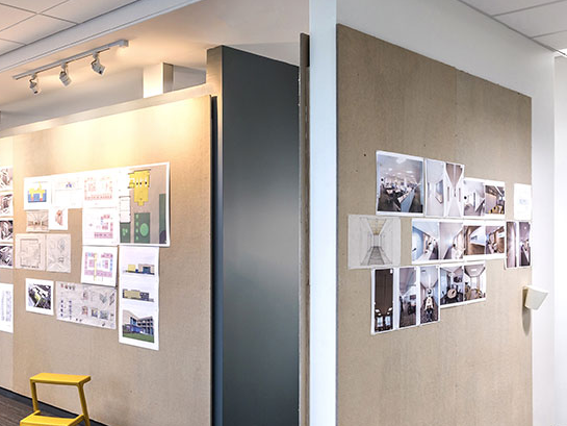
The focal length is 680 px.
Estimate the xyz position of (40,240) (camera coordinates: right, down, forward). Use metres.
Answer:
(-2.05, 0.22, 5.46)

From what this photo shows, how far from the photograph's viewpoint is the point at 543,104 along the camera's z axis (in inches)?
190

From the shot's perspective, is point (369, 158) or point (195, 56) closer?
point (369, 158)

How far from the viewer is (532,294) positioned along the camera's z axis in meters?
4.44

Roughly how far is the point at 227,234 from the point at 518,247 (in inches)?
69.7

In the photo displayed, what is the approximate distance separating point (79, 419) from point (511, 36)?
12.1 feet

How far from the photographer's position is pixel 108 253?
4.89 metres

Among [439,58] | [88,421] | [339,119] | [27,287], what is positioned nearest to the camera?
[339,119]

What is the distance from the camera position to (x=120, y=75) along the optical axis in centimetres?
521

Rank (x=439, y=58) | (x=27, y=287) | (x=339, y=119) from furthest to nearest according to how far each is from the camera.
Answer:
(x=27, y=287) → (x=439, y=58) → (x=339, y=119)

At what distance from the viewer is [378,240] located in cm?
317

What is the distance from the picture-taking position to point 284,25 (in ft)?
13.0

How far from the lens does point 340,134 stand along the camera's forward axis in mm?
2947

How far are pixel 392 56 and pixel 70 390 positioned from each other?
3538 mm

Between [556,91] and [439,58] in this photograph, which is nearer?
[439,58]

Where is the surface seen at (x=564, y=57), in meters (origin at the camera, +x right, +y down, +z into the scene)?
(1.90, -1.05, 5.18)

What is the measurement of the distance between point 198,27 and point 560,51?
8.28ft

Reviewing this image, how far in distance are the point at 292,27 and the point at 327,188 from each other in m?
1.44

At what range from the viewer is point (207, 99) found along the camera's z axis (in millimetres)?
4375

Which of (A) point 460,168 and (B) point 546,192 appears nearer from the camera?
(A) point 460,168

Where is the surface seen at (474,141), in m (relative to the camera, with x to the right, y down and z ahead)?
(1.01, -0.38, 3.96)

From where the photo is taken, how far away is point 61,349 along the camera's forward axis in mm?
5250

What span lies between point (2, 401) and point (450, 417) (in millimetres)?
4034
